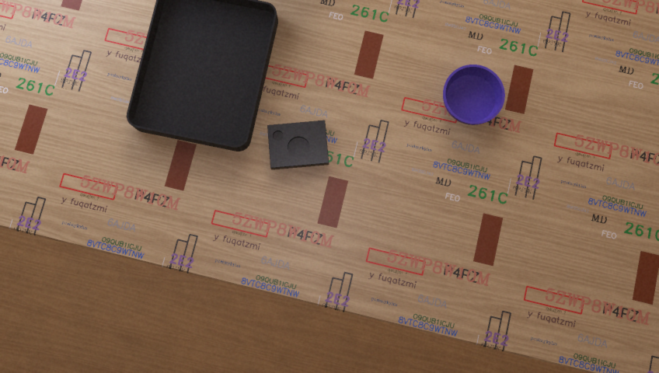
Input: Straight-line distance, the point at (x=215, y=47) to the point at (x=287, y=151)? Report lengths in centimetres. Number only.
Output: 14.9
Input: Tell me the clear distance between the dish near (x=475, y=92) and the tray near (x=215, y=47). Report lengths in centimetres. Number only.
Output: 19.8
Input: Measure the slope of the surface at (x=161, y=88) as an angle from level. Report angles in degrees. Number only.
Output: 0
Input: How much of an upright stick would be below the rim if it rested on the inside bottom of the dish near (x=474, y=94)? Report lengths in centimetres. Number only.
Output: 1.7
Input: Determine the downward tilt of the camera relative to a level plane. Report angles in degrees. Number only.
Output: 81
